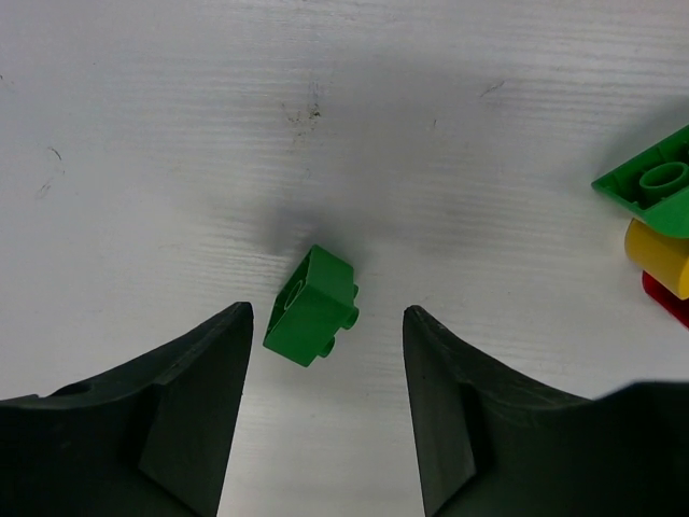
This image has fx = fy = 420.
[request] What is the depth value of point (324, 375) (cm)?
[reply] 19.7 cm
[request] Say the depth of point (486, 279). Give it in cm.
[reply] 17.2 cm
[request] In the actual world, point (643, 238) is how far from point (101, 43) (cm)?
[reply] 19.7 cm
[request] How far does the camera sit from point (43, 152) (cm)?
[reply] 15.2 cm
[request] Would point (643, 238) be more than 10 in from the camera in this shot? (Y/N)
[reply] N
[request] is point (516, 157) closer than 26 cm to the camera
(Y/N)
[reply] Y
